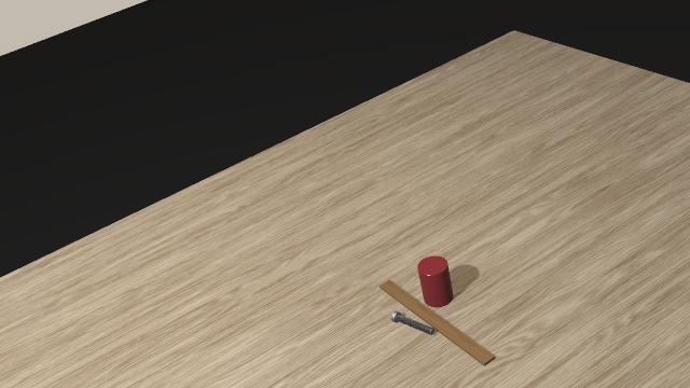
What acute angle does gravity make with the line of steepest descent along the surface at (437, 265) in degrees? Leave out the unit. 90
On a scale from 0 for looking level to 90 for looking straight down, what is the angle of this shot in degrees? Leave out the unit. 32
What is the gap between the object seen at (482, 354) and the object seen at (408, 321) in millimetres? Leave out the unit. 5
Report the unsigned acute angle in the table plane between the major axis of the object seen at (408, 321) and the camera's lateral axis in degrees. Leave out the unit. 41
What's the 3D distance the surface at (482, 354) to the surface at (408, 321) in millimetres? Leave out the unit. 94
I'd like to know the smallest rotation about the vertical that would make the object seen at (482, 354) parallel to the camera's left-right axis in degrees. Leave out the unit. 56
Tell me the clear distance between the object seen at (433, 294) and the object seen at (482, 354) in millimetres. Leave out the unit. 4
